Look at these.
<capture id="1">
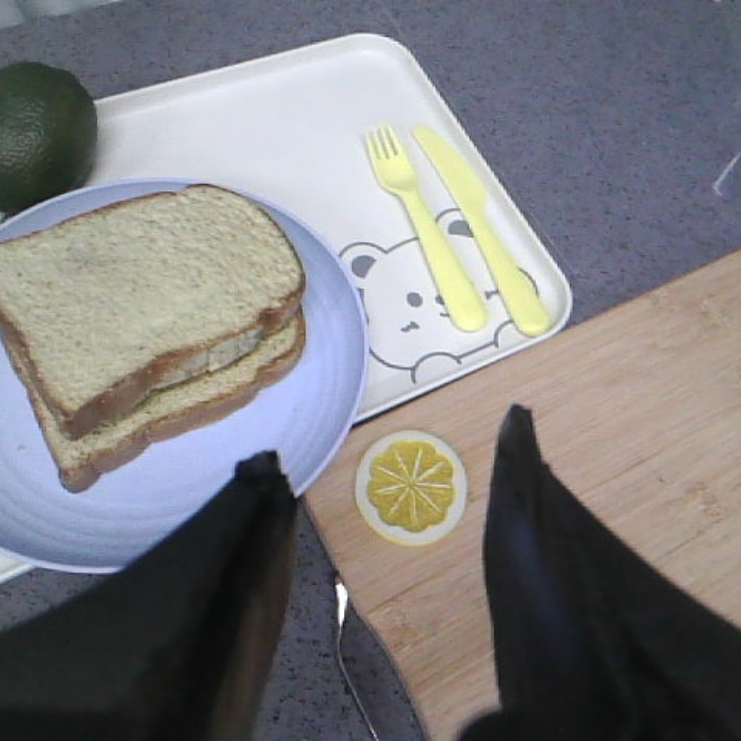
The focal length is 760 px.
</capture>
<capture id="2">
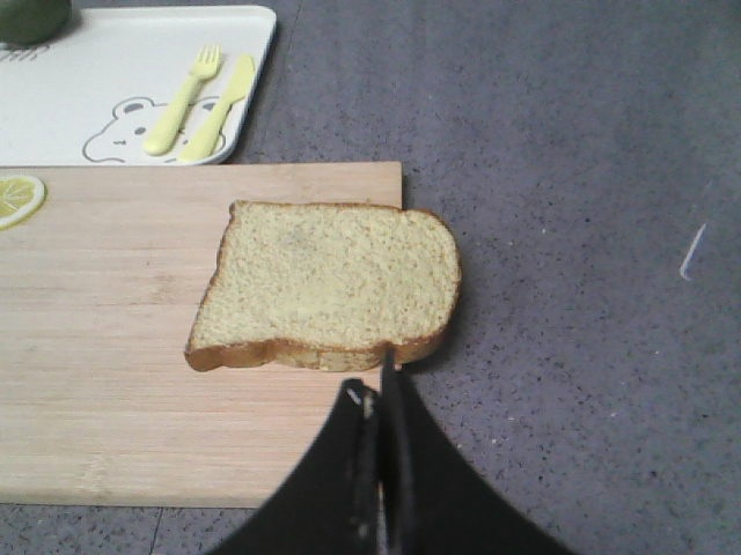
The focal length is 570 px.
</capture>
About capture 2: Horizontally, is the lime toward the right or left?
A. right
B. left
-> B
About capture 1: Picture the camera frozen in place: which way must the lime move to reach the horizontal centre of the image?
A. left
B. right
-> B
